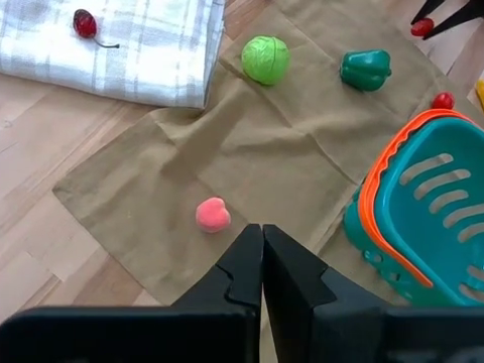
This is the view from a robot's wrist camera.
- Seen in this image, does the gripper lie left or right of the red cherry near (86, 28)?
= right
- Is the white checked cloth near (9, 35) on the right-hand or left-hand side of the red cherry in this picture?
= left
